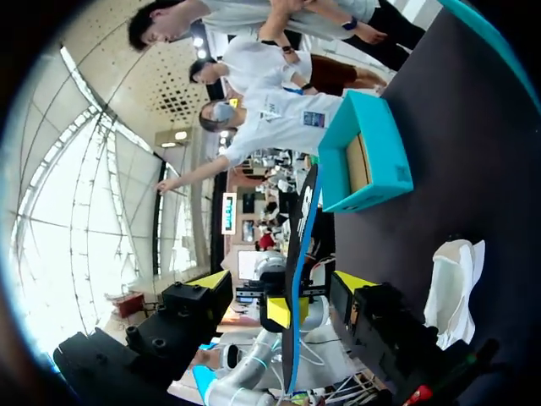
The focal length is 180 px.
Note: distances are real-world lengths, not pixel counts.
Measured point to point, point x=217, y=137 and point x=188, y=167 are 170 cm apart.
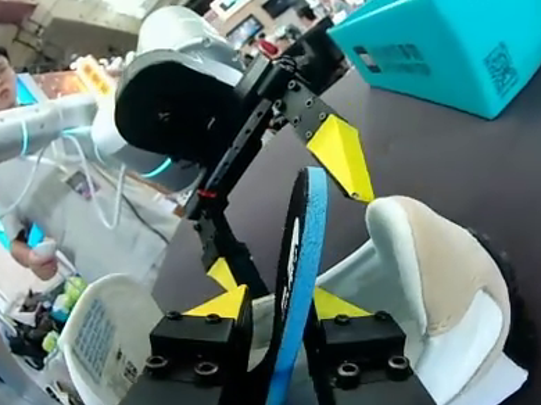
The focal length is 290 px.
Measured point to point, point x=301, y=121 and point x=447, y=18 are 18 cm apart.
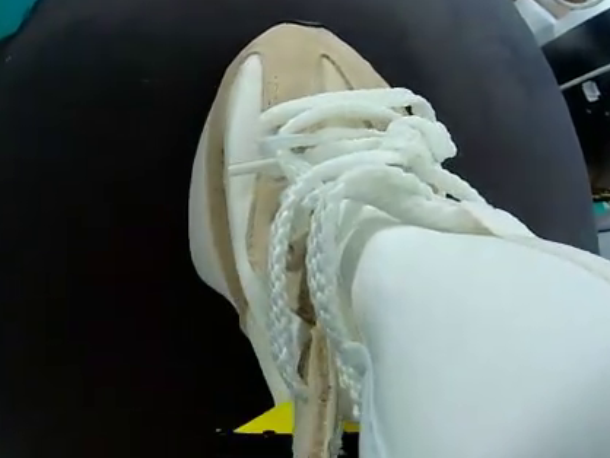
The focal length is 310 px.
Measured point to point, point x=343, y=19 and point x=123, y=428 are 31 cm apart.
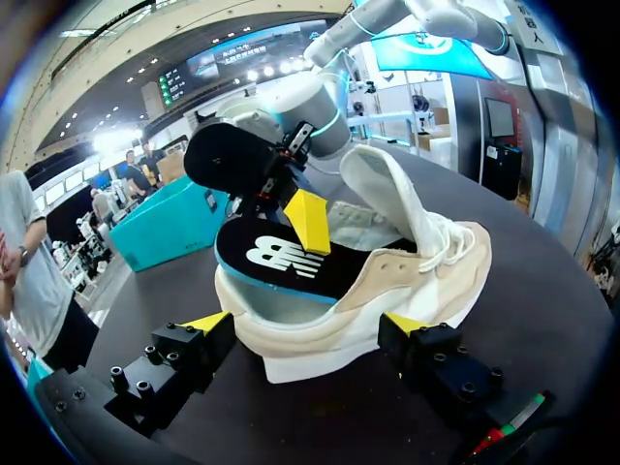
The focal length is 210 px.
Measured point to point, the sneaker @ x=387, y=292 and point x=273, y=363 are 11 cm apart.
